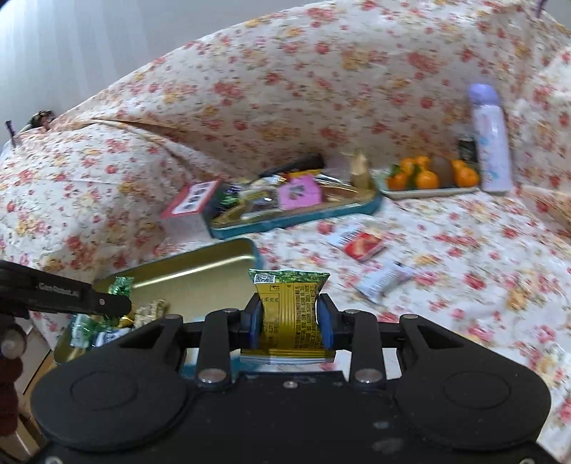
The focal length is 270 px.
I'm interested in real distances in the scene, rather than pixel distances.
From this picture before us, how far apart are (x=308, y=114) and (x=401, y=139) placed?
197mm

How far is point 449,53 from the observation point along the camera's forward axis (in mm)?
334

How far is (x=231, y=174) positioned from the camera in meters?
0.60

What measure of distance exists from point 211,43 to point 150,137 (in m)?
0.25

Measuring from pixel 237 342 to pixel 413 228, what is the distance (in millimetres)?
324

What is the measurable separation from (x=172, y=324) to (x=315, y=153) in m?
0.50

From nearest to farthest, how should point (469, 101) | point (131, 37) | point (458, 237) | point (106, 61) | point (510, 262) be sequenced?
point (510, 262), point (458, 237), point (469, 101), point (131, 37), point (106, 61)

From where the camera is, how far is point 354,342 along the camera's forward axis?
2.80 inches

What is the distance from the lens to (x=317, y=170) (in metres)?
0.54

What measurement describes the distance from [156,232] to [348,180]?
15.84 inches

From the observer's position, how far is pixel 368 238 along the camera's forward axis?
34.0 cm

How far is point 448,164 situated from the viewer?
1.326ft

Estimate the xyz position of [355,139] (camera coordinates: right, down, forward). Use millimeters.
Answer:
(131, -197, 516)

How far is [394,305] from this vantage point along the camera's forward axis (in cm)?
24.8

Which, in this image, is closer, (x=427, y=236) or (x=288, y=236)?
(x=427, y=236)

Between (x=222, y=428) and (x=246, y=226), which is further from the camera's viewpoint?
(x=246, y=226)

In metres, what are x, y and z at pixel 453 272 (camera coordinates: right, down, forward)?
(0.181, 0.043, 0.259)

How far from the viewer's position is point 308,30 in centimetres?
38.6

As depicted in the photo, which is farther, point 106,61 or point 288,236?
point 106,61

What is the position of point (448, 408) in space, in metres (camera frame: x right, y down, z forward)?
(0.033, 0.036, 0.040)

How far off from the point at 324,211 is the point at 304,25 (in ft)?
1.17

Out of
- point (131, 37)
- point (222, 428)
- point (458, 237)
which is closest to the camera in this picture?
point (222, 428)

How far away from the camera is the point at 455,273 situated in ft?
0.84
